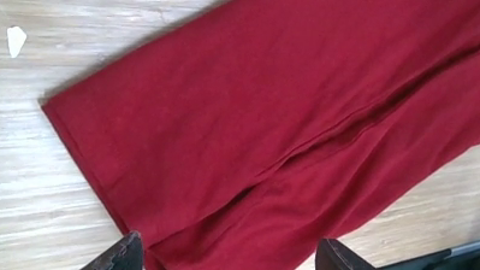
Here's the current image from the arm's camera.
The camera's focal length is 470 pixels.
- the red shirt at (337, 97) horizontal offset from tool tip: right: 3.1 in
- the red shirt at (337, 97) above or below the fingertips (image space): above
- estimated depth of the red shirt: 14.4 in
